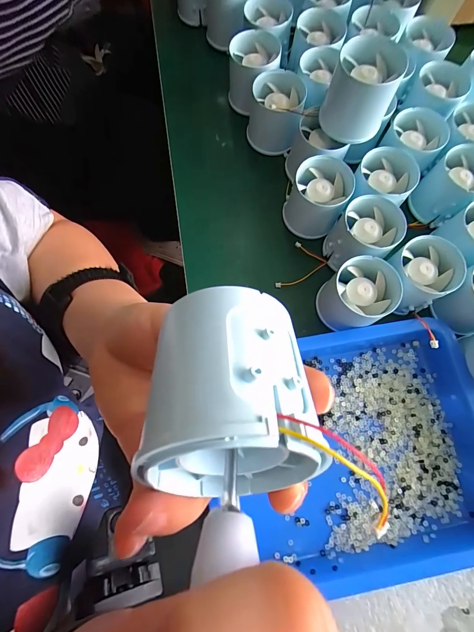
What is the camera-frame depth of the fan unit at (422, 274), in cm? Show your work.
Edge pixels: (419, 235), (419, 310)
Actual span parallel to the image plane ≈ 6.5 cm
Apparent span = 310 - 235 = 75 px
Focal length ≈ 300 px
Depth = focal length × actual span / apparent span = 300 × 6.5 / 75 = 26.0 cm
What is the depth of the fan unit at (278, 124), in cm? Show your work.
Edge pixels: (282, 69), (270, 156)
Actual span parallel to the image plane ≈ 9.0 cm
Apparent span = √((282 - 270)² + (156 - 69)²) = 88 px
Depth = focal length × actual span / apparent span = 300 × 9.0 / 88 = 30.7 cm
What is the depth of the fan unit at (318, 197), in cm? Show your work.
Edge pixels: (336, 158), (297, 237)
Actual span parallel to the image plane ≈ 8.2 cm
Apparent span = √((336 - 297)² + (237 - 158)²) = 88 px
Depth = focal length × actual span / apparent span = 300 × 8.2 / 88 = 28.0 cm
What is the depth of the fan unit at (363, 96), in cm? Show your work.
Edge pixels: (384, 36), (335, 141)
Actual span parallel to the image plane ≈ 9.8 cm
Apparent span = √((384 - 335)² + (141 - 36)²) = 116 px
Depth = focal length × actual span / apparent span = 300 × 9.8 / 116 = 25.3 cm
